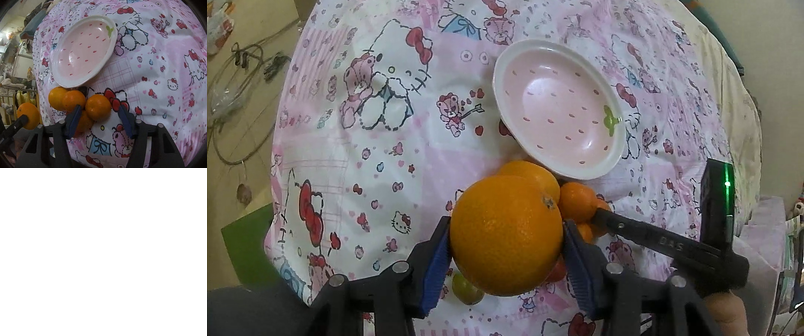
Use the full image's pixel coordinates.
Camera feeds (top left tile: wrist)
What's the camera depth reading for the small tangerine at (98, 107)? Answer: About 4.5 inches.
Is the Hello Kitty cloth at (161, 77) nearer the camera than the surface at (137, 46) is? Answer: Yes.
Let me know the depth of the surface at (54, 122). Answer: About 7.9 inches.
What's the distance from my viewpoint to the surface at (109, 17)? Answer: About 5.6 inches.
